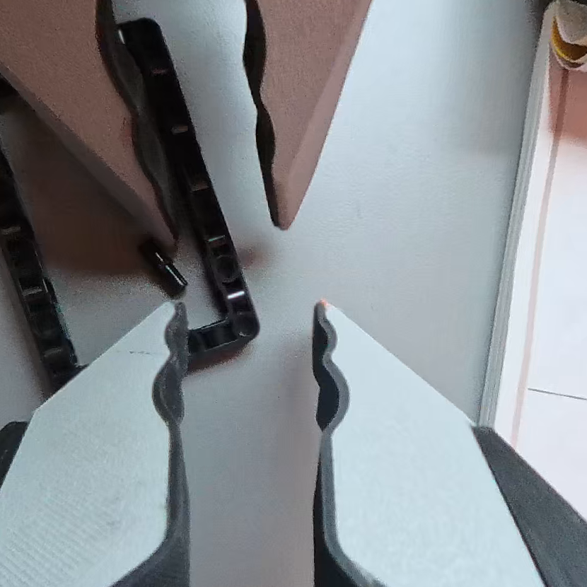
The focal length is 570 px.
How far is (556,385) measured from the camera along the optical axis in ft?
0.57

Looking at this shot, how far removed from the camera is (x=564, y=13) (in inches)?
7.41

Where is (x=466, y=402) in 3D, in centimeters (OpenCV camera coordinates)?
(5.1, 3.4, 17.1)

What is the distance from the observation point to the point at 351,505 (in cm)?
7.7

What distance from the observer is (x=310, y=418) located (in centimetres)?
15.8

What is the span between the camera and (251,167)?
165 millimetres

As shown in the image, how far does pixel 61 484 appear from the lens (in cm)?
7.7

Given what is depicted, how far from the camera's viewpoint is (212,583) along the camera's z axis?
145 millimetres

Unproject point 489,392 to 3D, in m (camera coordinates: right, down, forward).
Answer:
(0.057, 0.031, 0.171)

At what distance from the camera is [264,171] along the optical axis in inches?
5.34

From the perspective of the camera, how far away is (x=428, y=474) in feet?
0.27

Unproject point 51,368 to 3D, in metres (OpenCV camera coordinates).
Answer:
(-0.062, 0.020, 0.139)
